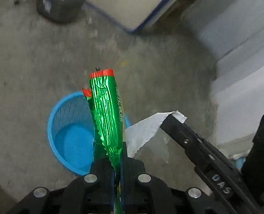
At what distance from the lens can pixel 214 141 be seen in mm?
1214

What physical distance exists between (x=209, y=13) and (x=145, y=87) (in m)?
1.649

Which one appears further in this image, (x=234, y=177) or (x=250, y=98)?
(x=250, y=98)

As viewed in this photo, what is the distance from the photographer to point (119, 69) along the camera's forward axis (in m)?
0.894

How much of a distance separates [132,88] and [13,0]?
0.985m

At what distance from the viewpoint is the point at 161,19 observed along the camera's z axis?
4.923 feet

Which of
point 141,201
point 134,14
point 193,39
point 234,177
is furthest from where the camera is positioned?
point 193,39

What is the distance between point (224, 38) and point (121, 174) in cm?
241.4

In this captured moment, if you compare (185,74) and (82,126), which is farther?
(185,74)

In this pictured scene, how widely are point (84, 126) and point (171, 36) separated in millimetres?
1352

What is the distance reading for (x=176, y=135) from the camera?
0.168m

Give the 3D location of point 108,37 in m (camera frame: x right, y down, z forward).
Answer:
(-0.148, -0.448, 0.961)

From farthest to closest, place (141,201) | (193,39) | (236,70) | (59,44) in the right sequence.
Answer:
(193,39) → (236,70) → (59,44) → (141,201)

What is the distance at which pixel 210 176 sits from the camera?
0.118 metres

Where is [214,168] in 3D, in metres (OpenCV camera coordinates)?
(0.072, 0.052, 0.118)

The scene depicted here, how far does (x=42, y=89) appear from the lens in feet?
1.969

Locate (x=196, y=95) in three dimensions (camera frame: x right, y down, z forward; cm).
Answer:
(55.6, -9.6, 129.8)

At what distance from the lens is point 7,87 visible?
510mm

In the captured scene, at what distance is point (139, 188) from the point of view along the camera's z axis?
78 millimetres

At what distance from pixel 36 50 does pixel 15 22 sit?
0.262m

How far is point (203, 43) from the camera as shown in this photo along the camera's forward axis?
2049 millimetres

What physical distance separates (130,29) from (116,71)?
0.435 m

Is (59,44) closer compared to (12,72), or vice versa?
(12,72)
